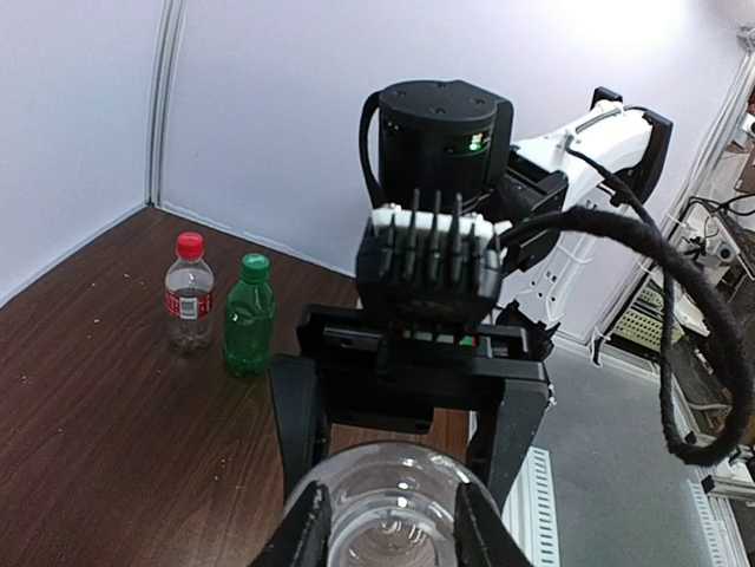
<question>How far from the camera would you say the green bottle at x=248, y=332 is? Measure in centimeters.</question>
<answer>43.3cm.</answer>
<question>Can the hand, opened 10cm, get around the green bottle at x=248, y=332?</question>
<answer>Yes.</answer>
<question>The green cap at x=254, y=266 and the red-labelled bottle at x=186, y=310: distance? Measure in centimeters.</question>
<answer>11.1cm.</answer>
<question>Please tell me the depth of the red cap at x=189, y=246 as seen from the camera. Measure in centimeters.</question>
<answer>39.3cm.</answer>
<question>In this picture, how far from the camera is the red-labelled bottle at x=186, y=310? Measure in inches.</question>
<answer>16.7in.</answer>
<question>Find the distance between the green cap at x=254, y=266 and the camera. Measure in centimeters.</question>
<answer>39.8cm.</answer>
